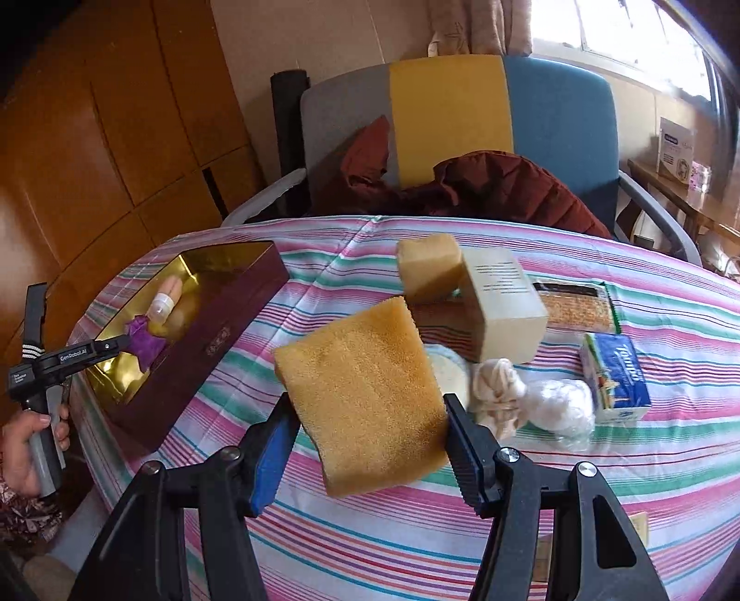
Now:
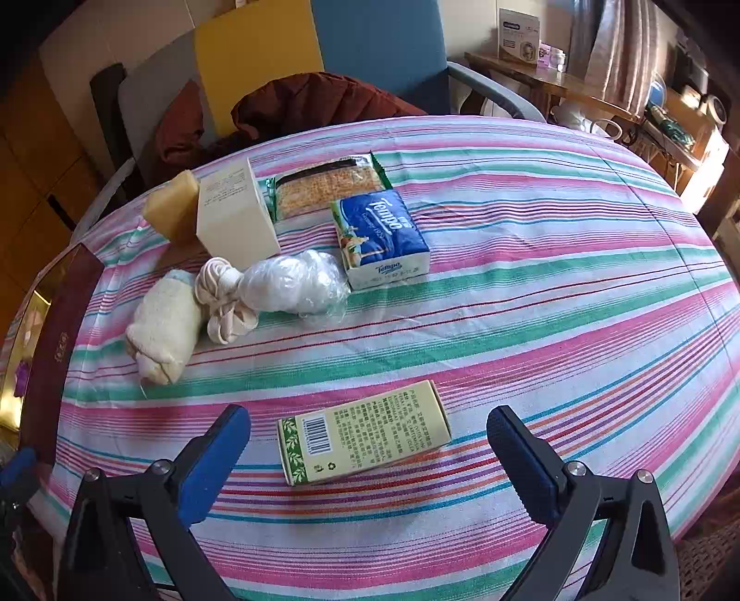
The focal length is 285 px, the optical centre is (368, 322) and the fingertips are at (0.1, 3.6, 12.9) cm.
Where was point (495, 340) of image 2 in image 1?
[665, 484]
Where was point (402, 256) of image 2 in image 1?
[637, 407]
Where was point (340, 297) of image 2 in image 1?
[591, 430]
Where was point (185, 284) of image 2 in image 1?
[462, 371]
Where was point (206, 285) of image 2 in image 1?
[494, 384]
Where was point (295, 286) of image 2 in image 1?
[578, 418]
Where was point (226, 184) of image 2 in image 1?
[501, 274]
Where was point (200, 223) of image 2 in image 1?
[489, 312]
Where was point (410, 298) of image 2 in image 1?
[625, 439]
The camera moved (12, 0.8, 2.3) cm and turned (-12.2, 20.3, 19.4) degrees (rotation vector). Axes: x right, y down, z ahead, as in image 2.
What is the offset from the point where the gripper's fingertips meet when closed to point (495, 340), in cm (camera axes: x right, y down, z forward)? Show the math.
Match in image 1: (665, 484)
Lens distortion: too large to triangulate
Depth by eye ≈ 15.7 cm
Right of the camera ≈ 7.6 cm
Down from the camera ≈ 1.0 cm
From the fingertips = (right, down, depth) − fingertips = (7.6, 1.0, 15.7) − (0.1, 3.6, 12.9) = (7.5, -2.6, 2.8) cm
Would the fingertips close on that exact spot? no
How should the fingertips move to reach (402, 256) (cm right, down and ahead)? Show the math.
Match in image 1: (637, 407)
Lens distortion: too large to triangulate
Depth by eye ≈ 16.7 cm
Right of the camera = (x − centre x) × depth / focal length = (402 − 368) × 16.7 / 285 = 2.0 cm
Down from the camera = (y − centre y) × depth / focal length = (256 − 322) × 16.7 / 285 = -3.9 cm
From the fingertips = (right, down, depth) − fingertips = (2.0, -3.9, 16.7) − (0.1, 3.6, 12.9) = (1.9, -7.5, 3.8) cm
Would the fingertips close on that exact spot? no
